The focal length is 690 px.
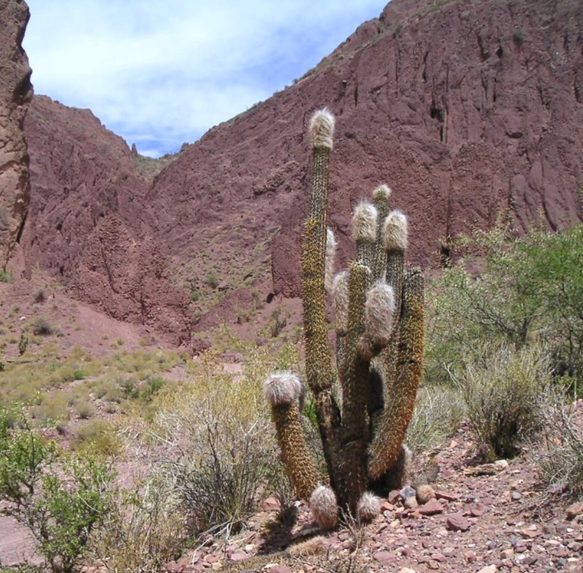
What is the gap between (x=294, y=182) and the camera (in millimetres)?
54500

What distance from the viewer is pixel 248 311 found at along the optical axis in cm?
3653

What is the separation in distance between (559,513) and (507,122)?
121 feet

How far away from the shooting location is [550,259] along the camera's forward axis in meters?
11.9

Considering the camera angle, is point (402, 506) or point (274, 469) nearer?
point (402, 506)

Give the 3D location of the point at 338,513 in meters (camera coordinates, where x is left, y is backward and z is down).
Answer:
(-0.45, -6.65, 2.19)

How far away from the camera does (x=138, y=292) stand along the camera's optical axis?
24.5 meters

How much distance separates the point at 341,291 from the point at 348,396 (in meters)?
1.32

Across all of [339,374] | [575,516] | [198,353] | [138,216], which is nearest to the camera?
[575,516]

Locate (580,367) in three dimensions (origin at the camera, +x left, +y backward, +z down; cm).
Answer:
(-435, -1036, 122)

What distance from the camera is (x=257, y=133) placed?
6266cm

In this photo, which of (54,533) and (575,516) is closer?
(575,516)

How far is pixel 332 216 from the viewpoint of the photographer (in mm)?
34188

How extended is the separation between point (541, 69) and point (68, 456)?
128 ft

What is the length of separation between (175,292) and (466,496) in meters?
20.0

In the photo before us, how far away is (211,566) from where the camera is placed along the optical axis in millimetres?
6680

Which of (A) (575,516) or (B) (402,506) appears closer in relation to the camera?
(A) (575,516)

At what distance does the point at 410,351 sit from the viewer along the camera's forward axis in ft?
22.0

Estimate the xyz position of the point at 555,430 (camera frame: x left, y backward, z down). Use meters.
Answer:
(-2.63, -6.86, 1.43)

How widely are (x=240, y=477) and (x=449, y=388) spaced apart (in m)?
5.23

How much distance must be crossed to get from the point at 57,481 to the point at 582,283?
821cm

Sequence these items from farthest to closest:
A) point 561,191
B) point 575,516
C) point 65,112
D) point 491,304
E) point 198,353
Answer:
point 65,112 > point 561,191 > point 198,353 > point 491,304 > point 575,516

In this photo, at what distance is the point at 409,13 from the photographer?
56.9m
